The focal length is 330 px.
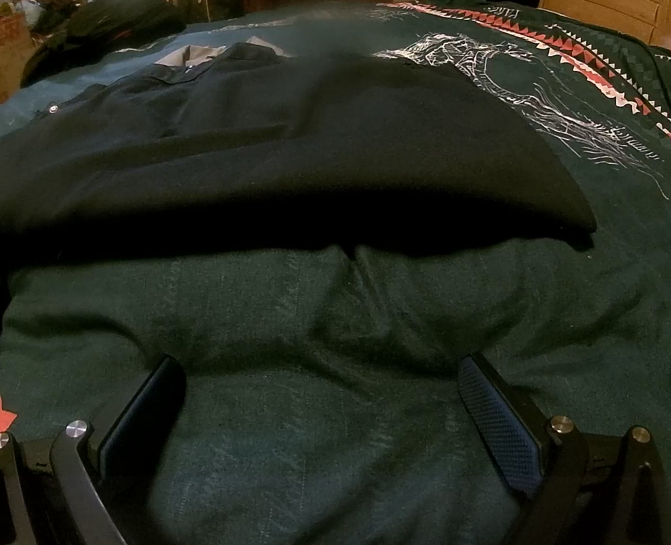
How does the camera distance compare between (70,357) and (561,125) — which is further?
(561,125)

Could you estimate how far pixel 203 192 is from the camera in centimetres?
10.7

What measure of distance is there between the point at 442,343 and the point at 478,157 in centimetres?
7.7

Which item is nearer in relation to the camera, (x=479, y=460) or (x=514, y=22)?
(x=479, y=460)

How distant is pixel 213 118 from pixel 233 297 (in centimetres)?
12.0

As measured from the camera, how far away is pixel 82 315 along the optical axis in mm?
101

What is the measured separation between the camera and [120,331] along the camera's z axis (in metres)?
0.098

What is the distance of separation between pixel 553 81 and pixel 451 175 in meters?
0.314

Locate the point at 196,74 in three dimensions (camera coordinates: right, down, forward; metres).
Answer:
(-0.124, -0.178, 0.238)

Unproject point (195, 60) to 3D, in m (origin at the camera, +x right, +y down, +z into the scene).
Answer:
(-0.169, -0.260, 0.315)

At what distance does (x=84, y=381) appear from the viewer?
3.32 inches

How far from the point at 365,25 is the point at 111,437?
0.613 metres

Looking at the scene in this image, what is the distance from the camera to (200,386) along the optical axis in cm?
8.6

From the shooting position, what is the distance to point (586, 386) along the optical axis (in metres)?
0.080

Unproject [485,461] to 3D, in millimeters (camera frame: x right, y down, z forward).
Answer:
(41, 51, 71)

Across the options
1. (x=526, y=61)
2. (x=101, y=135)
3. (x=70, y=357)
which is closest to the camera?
(x=70, y=357)

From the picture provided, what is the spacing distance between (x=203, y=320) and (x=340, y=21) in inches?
25.47

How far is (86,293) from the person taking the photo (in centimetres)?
10.5

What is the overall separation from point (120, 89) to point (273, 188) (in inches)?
8.40

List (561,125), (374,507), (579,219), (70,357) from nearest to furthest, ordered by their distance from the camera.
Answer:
(374,507) → (70,357) → (579,219) → (561,125)

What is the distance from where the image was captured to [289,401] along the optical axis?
0.083 metres

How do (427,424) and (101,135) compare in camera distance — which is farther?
(101,135)

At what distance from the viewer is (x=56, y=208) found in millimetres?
105
